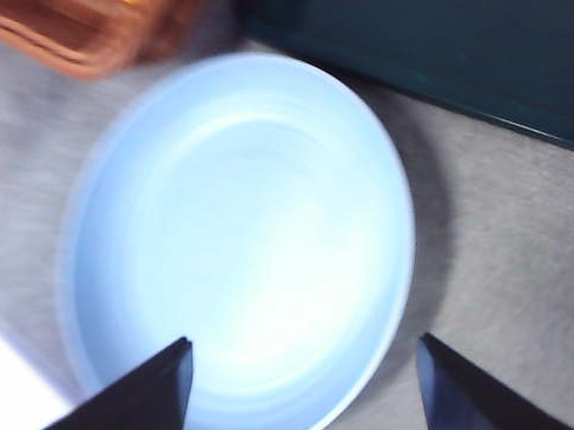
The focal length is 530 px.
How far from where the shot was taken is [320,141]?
273mm

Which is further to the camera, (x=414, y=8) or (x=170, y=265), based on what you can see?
(x=170, y=265)

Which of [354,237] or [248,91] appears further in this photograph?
[248,91]

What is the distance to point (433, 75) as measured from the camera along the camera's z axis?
9.80 inches

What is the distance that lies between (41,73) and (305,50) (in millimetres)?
213

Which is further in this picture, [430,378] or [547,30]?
[547,30]

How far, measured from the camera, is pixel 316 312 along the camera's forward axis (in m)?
0.255

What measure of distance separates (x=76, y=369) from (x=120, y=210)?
10.0cm

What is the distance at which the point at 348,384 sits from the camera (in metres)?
0.217

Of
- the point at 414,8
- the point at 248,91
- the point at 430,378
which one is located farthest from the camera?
the point at 248,91

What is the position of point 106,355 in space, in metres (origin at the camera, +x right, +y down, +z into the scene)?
(-0.096, 0.075, 0.288)

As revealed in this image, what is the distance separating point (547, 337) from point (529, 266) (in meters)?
0.029

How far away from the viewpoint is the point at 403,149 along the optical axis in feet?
0.831

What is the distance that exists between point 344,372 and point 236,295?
0.251ft

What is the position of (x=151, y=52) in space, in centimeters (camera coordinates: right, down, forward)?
(-7.4, -8.9, 29.6)

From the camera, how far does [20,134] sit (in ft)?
1.265

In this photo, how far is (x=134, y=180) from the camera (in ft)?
1.028

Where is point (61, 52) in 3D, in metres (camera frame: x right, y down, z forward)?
(-0.121, -0.088, 0.294)

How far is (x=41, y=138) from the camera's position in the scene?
1.231ft

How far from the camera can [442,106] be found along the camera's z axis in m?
0.246

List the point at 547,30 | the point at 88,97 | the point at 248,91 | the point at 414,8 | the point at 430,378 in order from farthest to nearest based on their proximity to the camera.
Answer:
1. the point at 88,97
2. the point at 248,91
3. the point at 414,8
4. the point at 547,30
5. the point at 430,378

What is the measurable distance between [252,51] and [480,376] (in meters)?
0.252

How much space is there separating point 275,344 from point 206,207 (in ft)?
0.286
